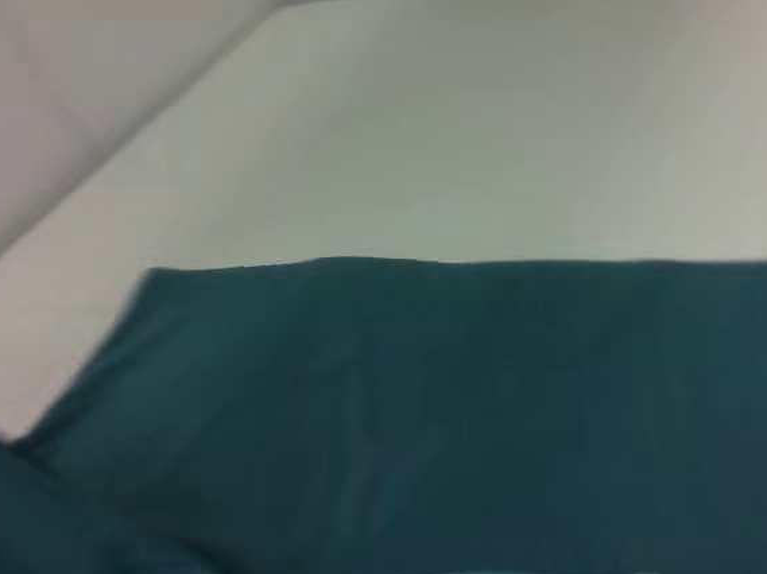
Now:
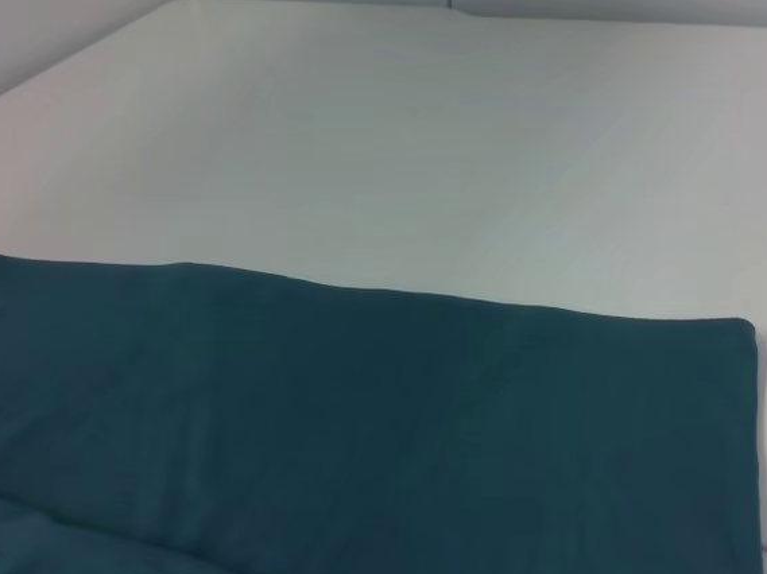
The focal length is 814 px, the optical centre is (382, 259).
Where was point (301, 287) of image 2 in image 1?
[427, 267]
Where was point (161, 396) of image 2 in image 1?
[321, 376]
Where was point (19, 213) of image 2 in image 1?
[180, 232]
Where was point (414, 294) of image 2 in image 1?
[530, 261]
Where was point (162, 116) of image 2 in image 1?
[286, 126]
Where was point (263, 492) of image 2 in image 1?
[417, 448]
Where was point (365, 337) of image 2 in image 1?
[490, 306]
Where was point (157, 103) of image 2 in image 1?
[279, 114]
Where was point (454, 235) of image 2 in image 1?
[563, 200]
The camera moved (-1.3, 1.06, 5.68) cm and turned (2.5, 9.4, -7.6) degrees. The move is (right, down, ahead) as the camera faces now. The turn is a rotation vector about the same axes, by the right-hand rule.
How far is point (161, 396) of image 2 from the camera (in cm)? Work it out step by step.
Same point in image 1: (321, 376)
Lens distortion: small
With the camera's turn undone = (321, 376) rotated by (-2.5, -9.4, 7.6) degrees = (165, 398)
Disparity in x = 165 − 161 = 4 px, too small to triangulate
Depth ≈ 45.3 cm
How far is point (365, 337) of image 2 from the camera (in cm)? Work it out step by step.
Same point in image 1: (490, 306)
Lens distortion: small
With the camera's turn undone = (490, 306) rotated by (-2.5, -9.4, 7.6) degrees = (347, 346)
Disparity in x = 347 − 365 = -18 px
Pixels from centre = 347 − 382 = -35 px
Depth = (focal length × move right − pixels from centre × move ahead) / disparity = (814 × (-1.3) − (-35) × 5.68) / (-18) = (-1058.2 − (-198.8)) / (-18) = -859.4 / (-18) = 47.7 cm
